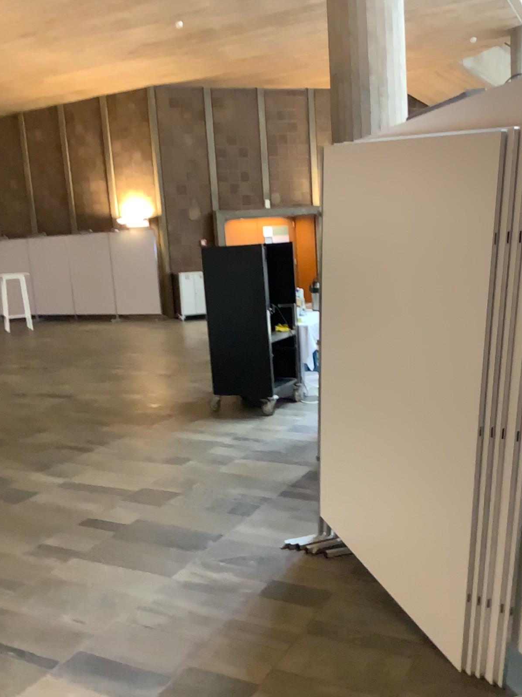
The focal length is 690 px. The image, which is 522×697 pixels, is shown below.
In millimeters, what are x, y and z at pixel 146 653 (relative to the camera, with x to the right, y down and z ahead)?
(-435, 1163, 2623)

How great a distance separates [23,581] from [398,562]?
178 centimetres

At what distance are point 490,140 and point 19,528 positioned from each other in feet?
10.5

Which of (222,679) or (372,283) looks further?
(372,283)

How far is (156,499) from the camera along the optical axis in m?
4.21

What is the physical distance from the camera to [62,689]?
2432 mm

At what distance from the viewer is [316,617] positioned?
2796 mm

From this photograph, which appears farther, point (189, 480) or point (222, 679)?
point (189, 480)

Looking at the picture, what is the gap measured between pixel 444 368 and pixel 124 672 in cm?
159

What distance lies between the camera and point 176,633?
2745mm

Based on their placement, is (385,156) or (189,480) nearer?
(385,156)

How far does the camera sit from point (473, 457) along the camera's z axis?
222 cm

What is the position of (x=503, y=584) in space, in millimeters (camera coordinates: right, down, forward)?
(785, 765, 2239)

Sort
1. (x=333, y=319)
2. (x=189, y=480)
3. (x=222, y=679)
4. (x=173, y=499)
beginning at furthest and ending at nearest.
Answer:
1. (x=189, y=480)
2. (x=173, y=499)
3. (x=333, y=319)
4. (x=222, y=679)

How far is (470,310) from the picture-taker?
7.08 ft

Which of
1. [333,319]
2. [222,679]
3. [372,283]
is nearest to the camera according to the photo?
[222,679]

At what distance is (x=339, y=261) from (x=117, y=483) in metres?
2.37

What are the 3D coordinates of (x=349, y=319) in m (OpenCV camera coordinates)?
(0.38, -0.12, 2.98)

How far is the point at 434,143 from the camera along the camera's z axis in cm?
225

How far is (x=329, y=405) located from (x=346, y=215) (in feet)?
2.90

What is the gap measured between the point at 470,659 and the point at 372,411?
3.21ft

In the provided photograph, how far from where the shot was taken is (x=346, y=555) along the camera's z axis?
10.8 ft

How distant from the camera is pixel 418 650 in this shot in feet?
8.28
